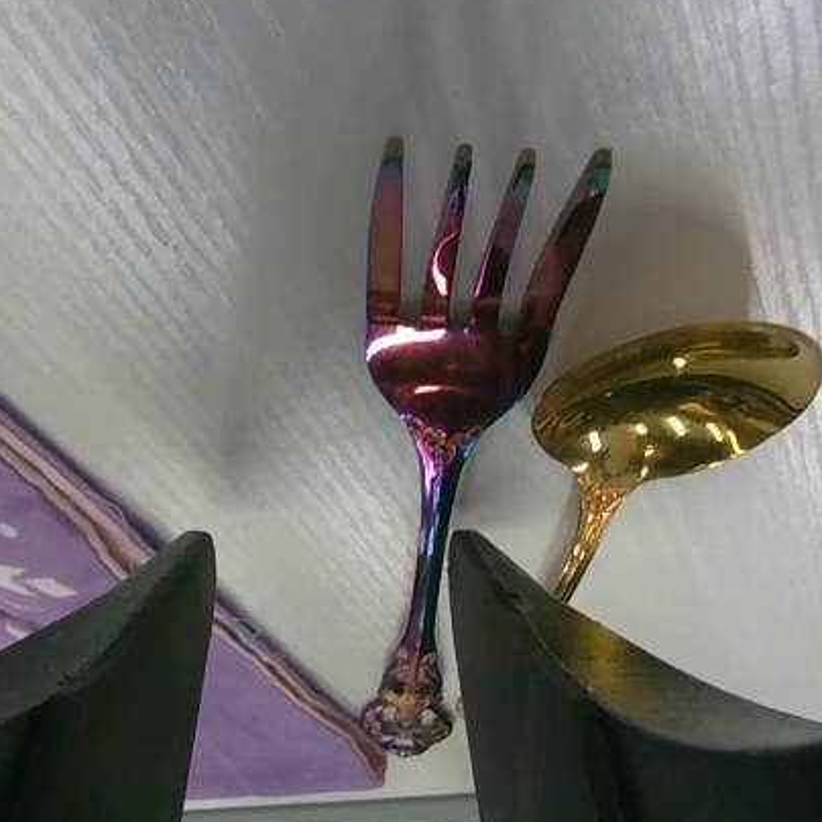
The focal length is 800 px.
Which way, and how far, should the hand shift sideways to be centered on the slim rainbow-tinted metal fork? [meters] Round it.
0.02 m right
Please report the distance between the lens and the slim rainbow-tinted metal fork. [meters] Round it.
0.12 m
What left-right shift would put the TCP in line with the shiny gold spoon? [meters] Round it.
0.05 m right
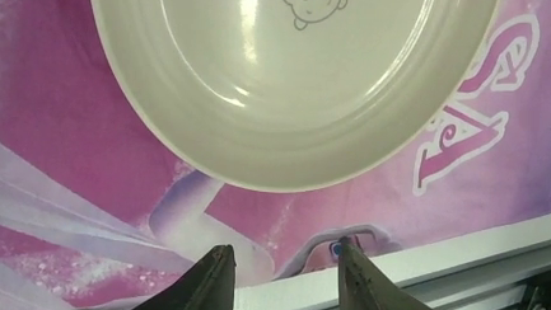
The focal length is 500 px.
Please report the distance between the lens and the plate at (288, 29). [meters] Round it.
0.23 m
